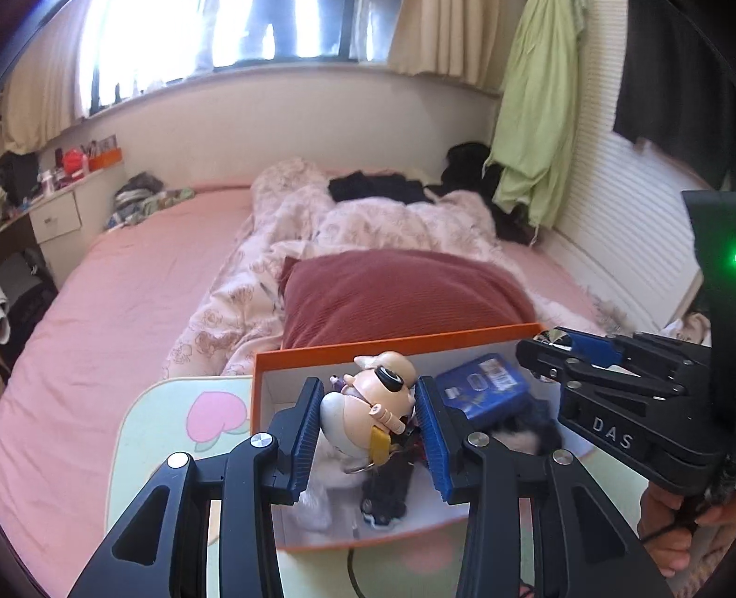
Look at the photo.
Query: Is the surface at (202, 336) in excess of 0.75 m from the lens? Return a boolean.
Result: false
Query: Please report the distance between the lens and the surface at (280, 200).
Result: The camera is 0.816 m from the surface at (280, 200).
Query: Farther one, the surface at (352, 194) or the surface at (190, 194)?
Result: Farther: the surface at (190, 194)
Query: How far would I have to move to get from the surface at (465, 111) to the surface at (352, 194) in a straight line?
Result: 0.838 m or so.
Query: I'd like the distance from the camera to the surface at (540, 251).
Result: Close to 0.979 m.
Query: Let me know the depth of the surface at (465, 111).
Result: Somewhere near 1.114 m.
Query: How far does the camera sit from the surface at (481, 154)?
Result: Around 1.085 m.
